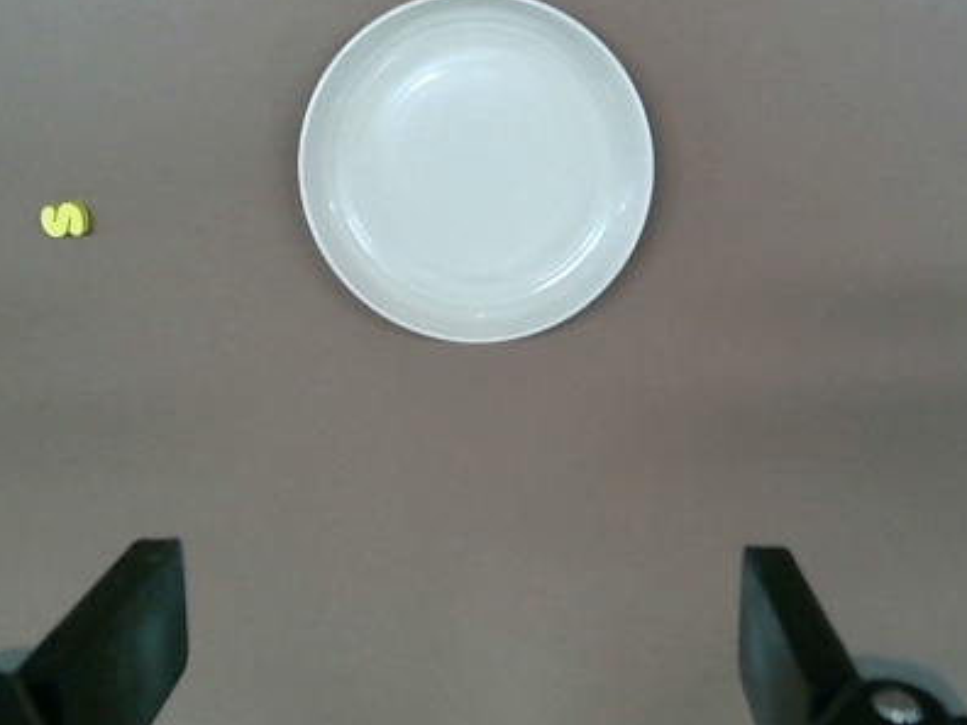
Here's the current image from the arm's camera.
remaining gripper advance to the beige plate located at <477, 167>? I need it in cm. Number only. 38.9
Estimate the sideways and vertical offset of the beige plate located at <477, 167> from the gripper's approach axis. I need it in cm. left: 1.8 / up: 4.8
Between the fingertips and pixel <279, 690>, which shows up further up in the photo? the fingertips
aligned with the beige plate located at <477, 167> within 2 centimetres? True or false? false
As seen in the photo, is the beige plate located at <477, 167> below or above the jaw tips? above
